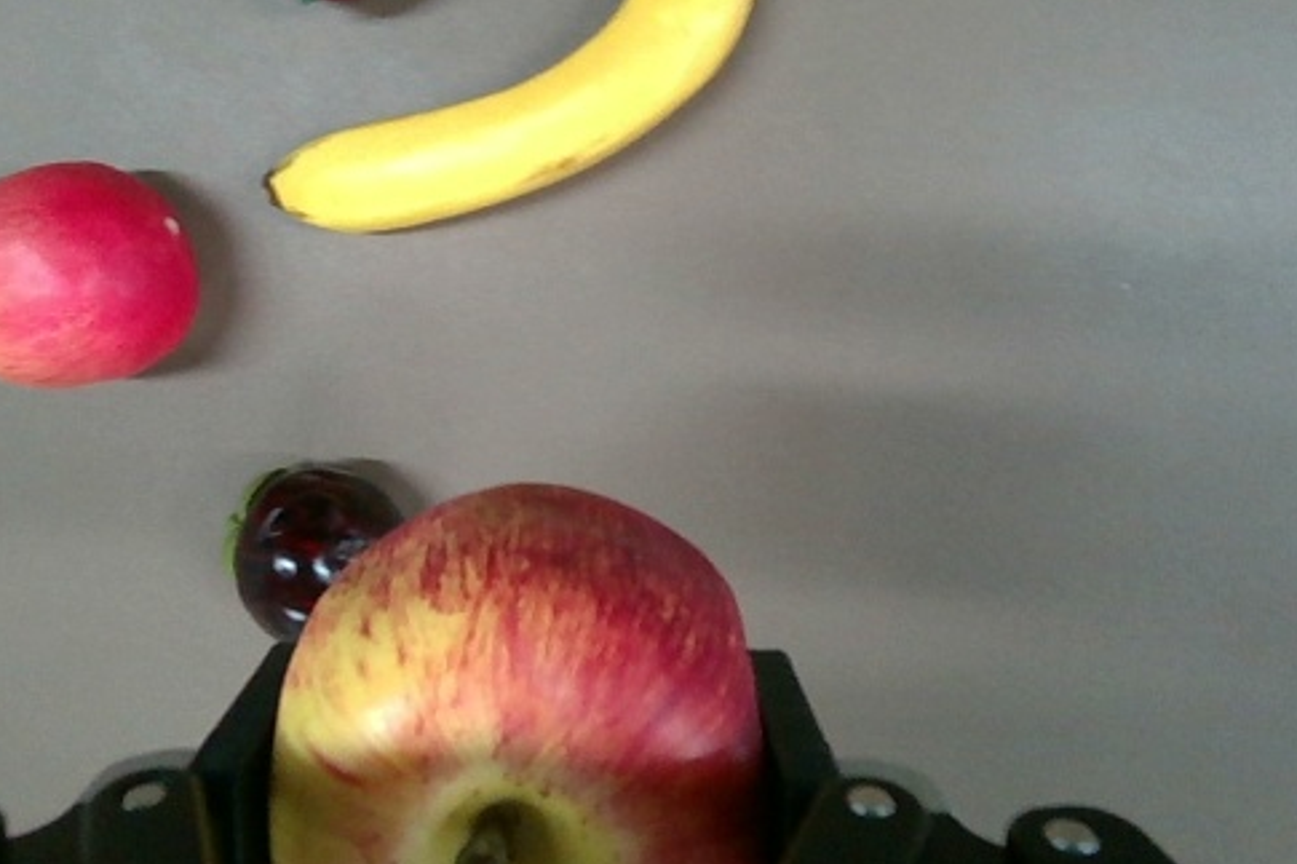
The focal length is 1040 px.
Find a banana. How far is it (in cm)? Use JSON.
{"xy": [434, 164], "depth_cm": 33.3}
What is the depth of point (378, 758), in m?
0.12
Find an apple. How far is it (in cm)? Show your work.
Pixel: (517, 752)
Edges: (276, 724), (758, 724)
Size in pixels = 758 − 276 = 482 px
True size ≈ 6.2 cm
Depth = focal length × true size ÷ size in pixels = 1040 × 6.2 ÷ 482 = 13.4 cm
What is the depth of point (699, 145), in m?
0.36
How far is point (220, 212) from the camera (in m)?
0.38
